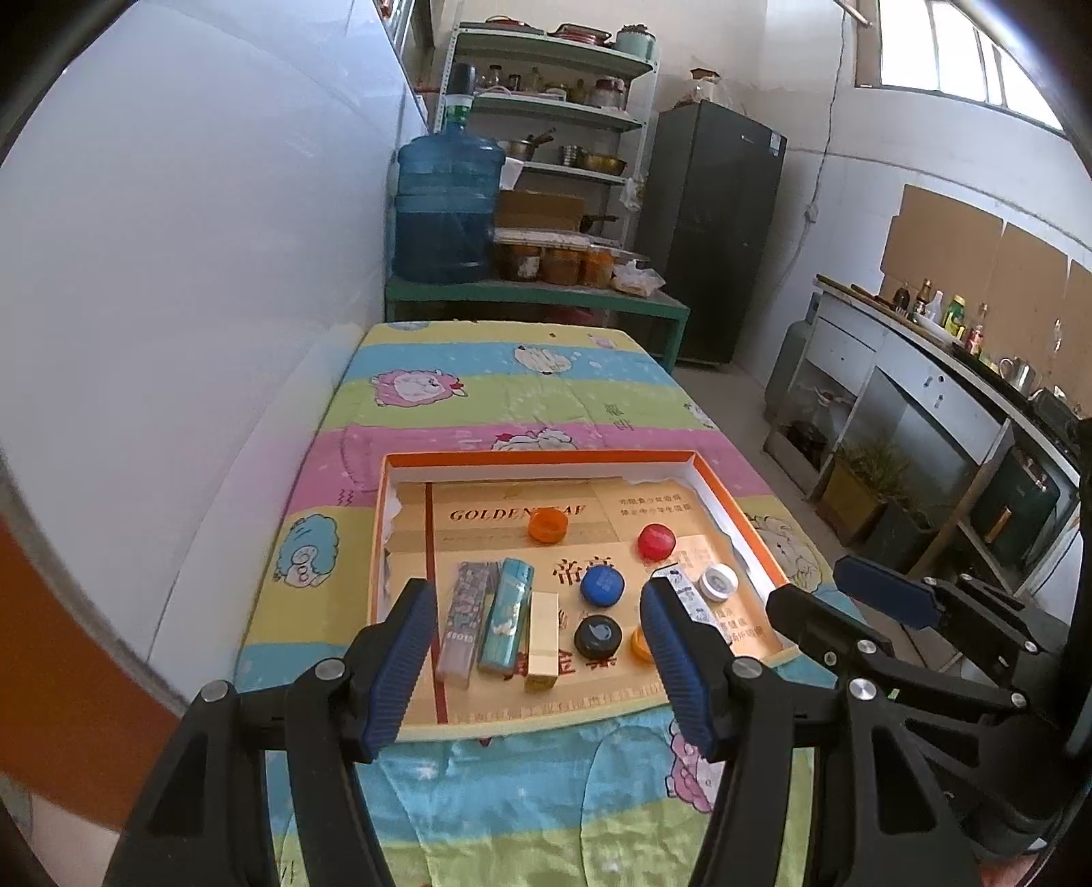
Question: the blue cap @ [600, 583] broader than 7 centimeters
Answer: No.

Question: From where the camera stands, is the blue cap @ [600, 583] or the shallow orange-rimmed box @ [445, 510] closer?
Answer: The nearer one is the blue cap.

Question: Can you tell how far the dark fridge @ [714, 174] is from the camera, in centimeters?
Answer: The camera is 149.6 centimeters from the dark fridge @ [714, 174].

